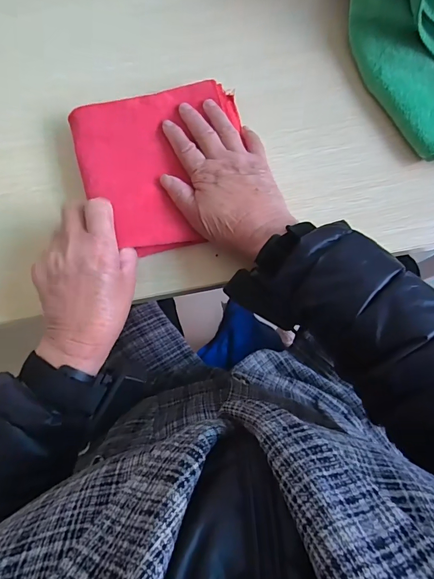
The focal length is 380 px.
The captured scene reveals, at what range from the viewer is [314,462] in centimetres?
16.1

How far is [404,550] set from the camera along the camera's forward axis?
0.14 metres

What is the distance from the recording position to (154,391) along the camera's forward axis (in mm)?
461

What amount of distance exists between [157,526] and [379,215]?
1.128 ft

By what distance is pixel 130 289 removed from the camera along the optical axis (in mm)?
340

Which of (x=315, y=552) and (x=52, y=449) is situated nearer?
(x=315, y=552)

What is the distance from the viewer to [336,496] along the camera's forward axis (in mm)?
148

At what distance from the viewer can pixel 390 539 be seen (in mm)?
138

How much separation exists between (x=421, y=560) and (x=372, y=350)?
0.14 m

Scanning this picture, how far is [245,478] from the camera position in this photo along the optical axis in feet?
0.58

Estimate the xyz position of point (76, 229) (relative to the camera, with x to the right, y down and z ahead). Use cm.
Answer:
(-11.3, -4.9, 30.9)

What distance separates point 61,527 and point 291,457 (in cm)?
10.4

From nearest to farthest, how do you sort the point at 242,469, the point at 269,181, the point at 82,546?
the point at 82,546
the point at 242,469
the point at 269,181

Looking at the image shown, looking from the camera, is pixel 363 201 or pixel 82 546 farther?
pixel 363 201

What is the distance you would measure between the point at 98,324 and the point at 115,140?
0.19 metres

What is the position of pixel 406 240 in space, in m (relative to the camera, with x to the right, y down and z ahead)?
(0.188, -0.048, 0.376)

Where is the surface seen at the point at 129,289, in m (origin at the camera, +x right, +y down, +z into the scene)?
(-0.077, 0.000, 0.338)

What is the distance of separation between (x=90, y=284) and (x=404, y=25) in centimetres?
39.8

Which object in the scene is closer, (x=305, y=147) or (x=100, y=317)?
(x=100, y=317)

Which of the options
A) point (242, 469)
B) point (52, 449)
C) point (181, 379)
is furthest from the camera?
point (181, 379)

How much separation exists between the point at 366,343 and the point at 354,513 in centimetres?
13.5

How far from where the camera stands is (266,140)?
0.39 meters

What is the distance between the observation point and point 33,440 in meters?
0.28
